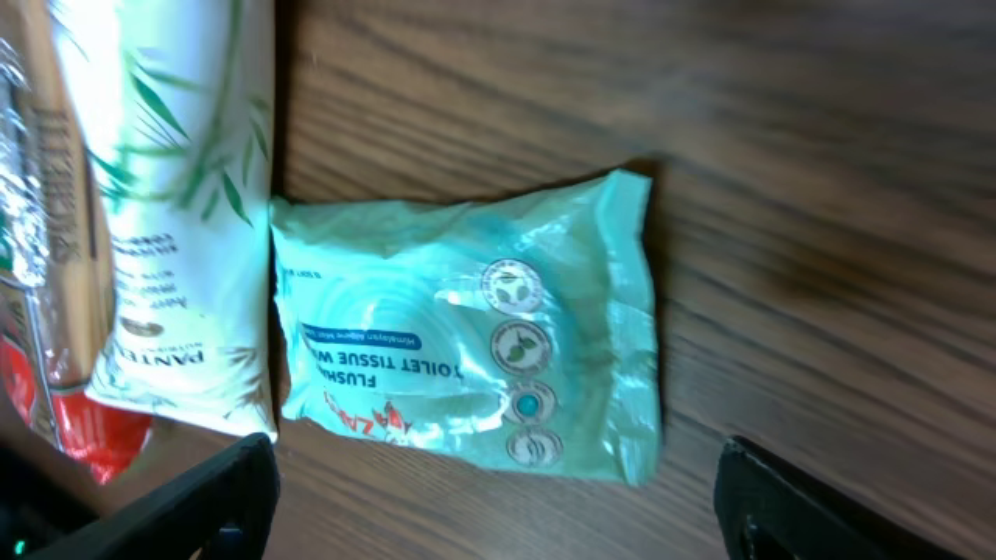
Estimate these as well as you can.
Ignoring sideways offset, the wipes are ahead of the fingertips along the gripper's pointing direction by 3.4cm.
